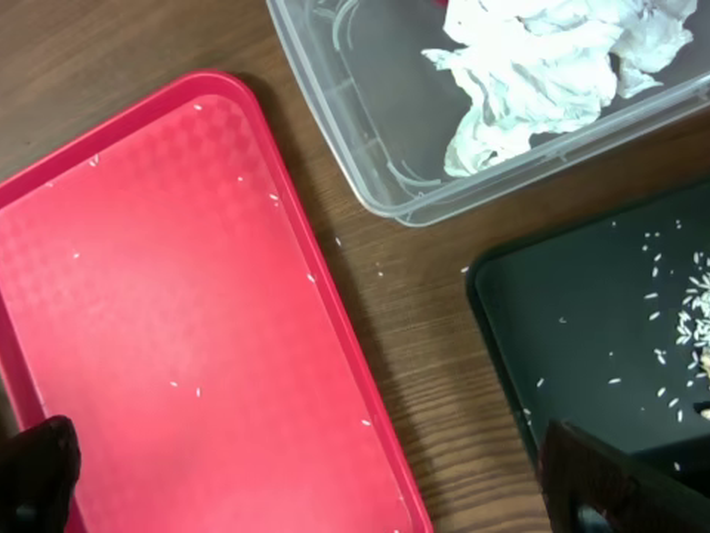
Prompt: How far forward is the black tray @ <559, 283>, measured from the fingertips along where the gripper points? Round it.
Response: Roughly 21 centimetres.

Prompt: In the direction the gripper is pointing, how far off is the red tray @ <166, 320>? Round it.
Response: Roughly 26 centimetres.

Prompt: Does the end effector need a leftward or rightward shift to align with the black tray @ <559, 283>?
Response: Right.

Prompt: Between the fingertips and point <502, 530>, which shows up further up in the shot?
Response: The fingertips.

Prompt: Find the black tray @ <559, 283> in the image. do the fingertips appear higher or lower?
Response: Lower.

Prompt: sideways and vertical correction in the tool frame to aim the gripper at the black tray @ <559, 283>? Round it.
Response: 17 centimetres to the right, 7 centimetres down.

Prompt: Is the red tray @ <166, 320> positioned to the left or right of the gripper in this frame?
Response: Left.

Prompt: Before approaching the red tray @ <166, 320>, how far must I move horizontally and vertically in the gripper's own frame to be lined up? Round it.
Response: 12 centimetres to the left, 13 centimetres down.

